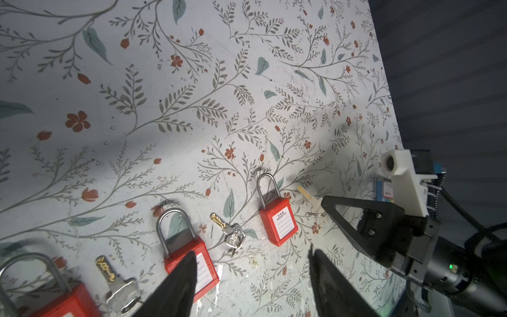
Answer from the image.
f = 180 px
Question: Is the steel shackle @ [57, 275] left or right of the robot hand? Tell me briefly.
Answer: Left, that's it.

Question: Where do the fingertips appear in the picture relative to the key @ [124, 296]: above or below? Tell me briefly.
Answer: In the picture, the fingertips are above the key @ [124, 296].

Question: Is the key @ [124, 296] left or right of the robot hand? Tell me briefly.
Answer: Left, that's it.

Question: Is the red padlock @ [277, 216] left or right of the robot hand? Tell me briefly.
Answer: Right, that's it.

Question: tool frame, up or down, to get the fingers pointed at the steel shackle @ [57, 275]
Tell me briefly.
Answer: Shift down.

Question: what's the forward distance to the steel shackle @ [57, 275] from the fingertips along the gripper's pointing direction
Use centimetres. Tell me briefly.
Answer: 2.3 cm.

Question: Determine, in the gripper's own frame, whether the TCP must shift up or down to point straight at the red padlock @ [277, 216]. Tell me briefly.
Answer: Shift down.

